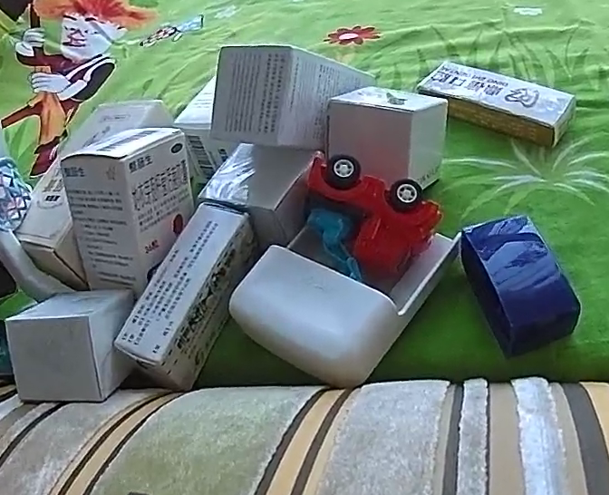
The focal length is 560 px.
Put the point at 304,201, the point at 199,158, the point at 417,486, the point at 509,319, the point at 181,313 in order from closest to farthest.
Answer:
the point at 417,486 → the point at 509,319 → the point at 181,313 → the point at 304,201 → the point at 199,158

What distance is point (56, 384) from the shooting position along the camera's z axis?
0.196 m

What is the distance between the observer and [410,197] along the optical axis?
21.4 centimetres

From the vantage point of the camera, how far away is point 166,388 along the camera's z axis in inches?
8.43

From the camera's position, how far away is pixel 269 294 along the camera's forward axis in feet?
0.698

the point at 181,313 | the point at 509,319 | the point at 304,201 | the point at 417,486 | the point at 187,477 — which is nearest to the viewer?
the point at 417,486

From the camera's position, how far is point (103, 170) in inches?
8.92

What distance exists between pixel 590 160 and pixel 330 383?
0.171 metres

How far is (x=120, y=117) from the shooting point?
280 millimetres

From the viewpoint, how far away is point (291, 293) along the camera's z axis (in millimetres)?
210

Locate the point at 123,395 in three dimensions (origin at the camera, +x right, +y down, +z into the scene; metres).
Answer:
(-0.070, 0.053, 0.199)

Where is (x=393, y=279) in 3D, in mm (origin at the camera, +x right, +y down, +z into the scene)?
(35, 12, 214)

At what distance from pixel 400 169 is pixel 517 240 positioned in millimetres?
59

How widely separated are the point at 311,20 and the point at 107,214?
0.261m

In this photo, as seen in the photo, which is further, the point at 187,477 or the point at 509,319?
the point at 509,319

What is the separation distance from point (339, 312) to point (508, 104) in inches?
5.79

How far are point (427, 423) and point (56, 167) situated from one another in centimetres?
23.1

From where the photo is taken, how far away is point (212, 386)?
0.226 meters

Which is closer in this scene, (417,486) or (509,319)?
(417,486)

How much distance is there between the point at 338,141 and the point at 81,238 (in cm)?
12.3

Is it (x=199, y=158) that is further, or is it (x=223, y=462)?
(x=199, y=158)

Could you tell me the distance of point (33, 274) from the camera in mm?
244

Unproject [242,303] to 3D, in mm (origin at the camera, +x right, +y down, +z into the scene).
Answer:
(-24, 21, 214)
